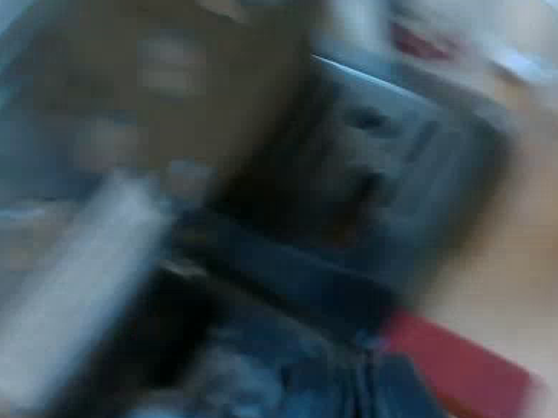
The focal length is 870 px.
Going straight from the spot at <157, 199> to the drip tray at pixel <401, 166> covers nine inches.
Going straight from the spot at <283, 43> to the spot at <322, 62> covers nine inches.
Going straight from the spot at <557, 163> to the spot at <59, 358> covers fourteen inches.
Going straight from the spot at <6, 304> to the spot at <501, 10> covers sixteen inches.
Of the drip tray at pixel <401, 166> and the spot at <501, 10>, the shallower in depth is the drip tray at pixel <401, 166>.
In camera coordinates, the spot at <322, 62> has a depth of twenty-one inches.
Along the camera's viewing axis, the spot at <59, 358> is ten inches out.
The range from the camera to the spot at <283, 43> is eleven inches.
